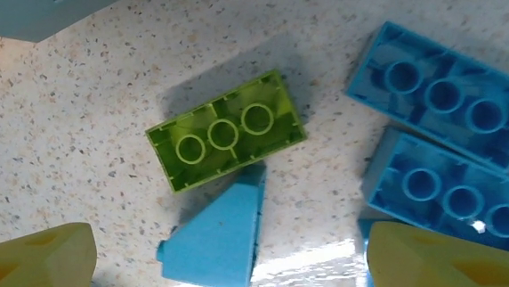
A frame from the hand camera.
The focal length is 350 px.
Q1. Which side of the blue brick near <434, 89>, left or right in the camera view, faces away from the green brick near <251, 122>?
A1. right

Q2. If someone at the camera is told to take the rightmost of the two, which do they pick, the blue brick near <434, 89> or the green brick near <251, 122>?
A2. the blue brick

